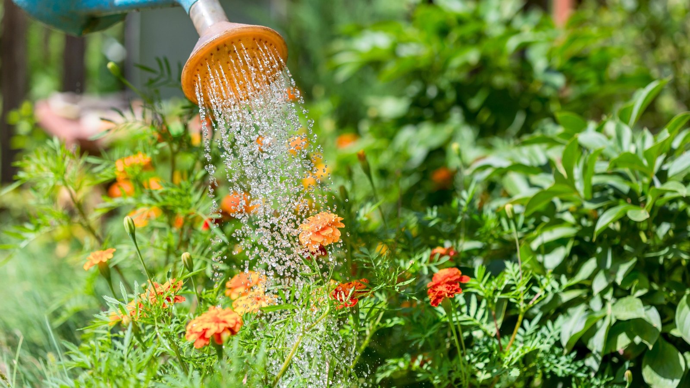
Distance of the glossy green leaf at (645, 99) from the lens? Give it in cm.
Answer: The glossy green leaf at (645, 99) sits about 102.0 centimetres away.
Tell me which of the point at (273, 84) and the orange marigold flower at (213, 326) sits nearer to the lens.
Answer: The orange marigold flower at (213, 326) is closer.
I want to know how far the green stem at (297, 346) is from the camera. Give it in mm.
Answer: 775 millimetres from the camera.
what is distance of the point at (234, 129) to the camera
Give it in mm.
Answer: The depth is 859 millimetres.
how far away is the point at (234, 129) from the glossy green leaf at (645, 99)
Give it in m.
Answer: About 0.520 metres.
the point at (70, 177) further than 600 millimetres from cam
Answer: yep
